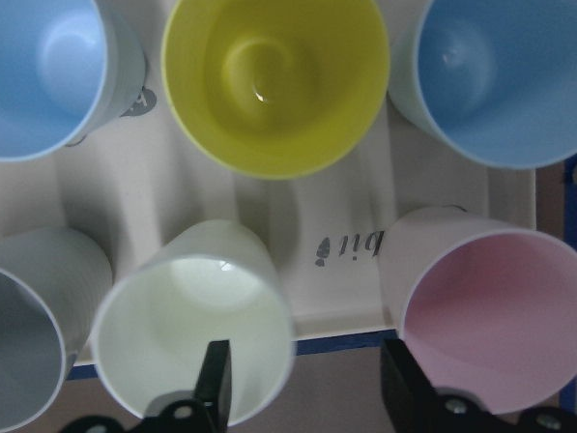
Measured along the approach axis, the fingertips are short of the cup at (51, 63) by 7.6 cm.
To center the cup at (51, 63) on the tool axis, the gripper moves 12.2 cm left and 11.9 cm up.
